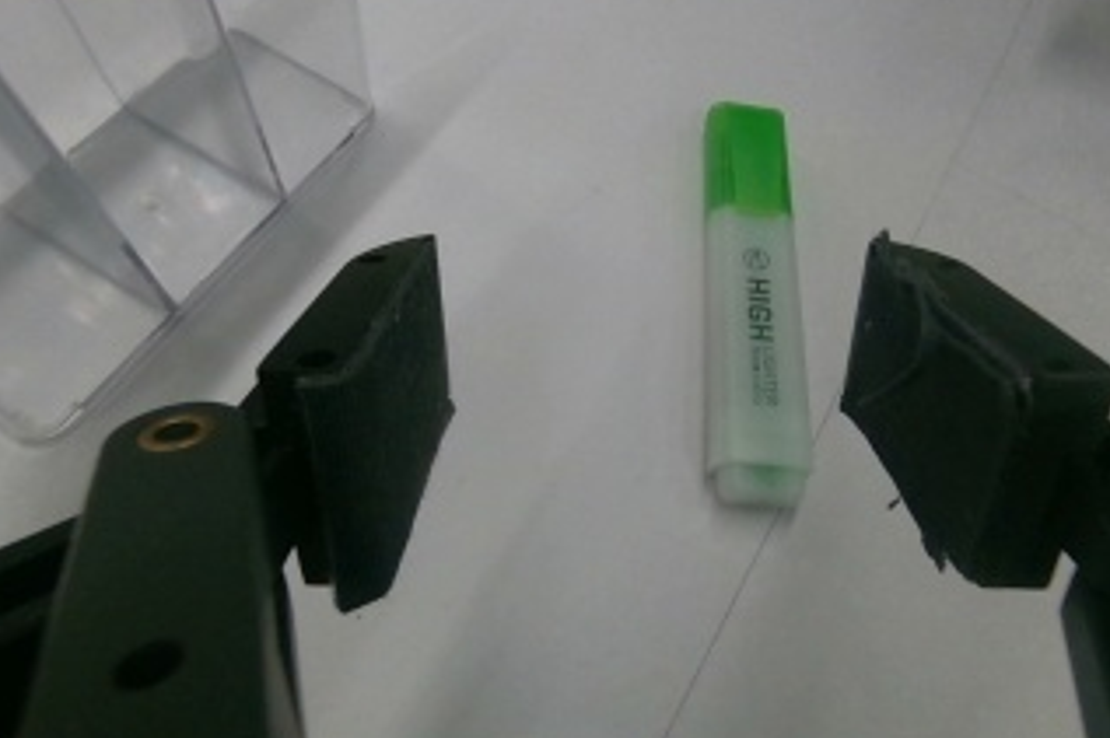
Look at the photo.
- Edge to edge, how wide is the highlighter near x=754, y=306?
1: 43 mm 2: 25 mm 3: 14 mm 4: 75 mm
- 2
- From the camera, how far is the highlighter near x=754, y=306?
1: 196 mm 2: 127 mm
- 1
